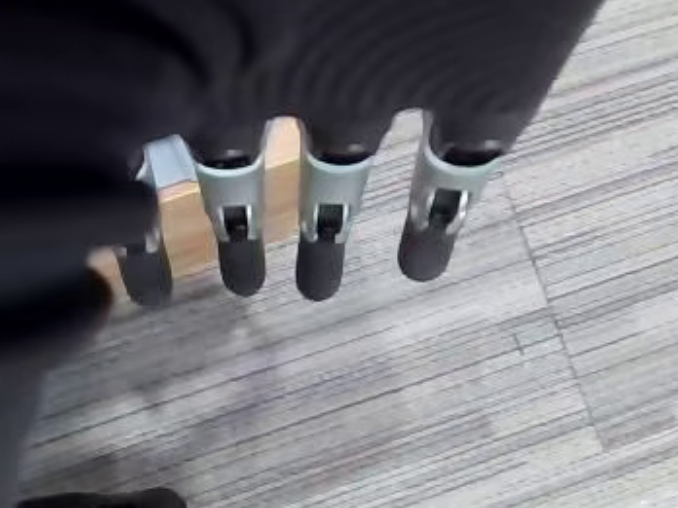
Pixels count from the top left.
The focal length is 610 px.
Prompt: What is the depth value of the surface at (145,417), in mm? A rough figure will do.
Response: The surface at (145,417) sits 560 millimeters from the camera.

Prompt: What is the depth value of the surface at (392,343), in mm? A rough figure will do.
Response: The surface at (392,343) sits 630 millimeters from the camera.

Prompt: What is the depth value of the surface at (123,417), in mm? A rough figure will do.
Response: The surface at (123,417) sits 555 millimeters from the camera.

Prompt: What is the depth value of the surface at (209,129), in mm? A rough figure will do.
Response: The surface at (209,129) sits 87 millimeters from the camera.

